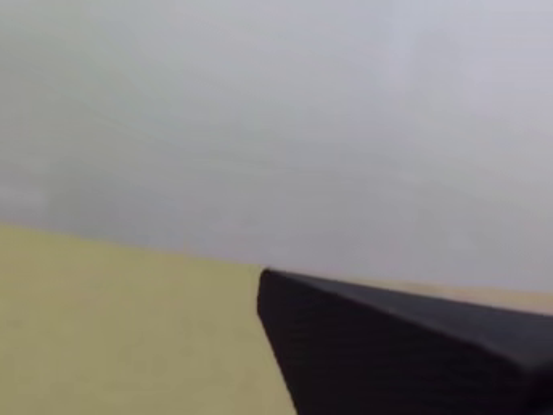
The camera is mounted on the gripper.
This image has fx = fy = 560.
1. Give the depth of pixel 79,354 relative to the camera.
30.0 centimetres
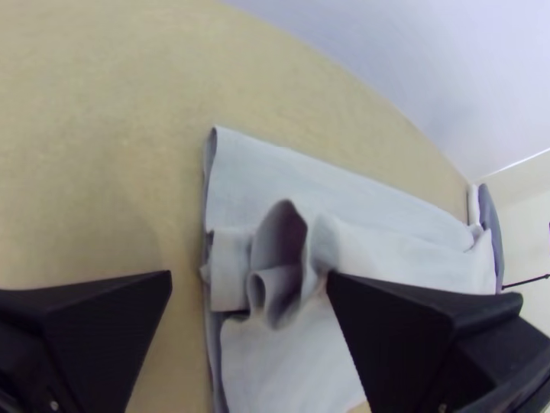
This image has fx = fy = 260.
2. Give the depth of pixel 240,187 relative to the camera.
14.7 centimetres
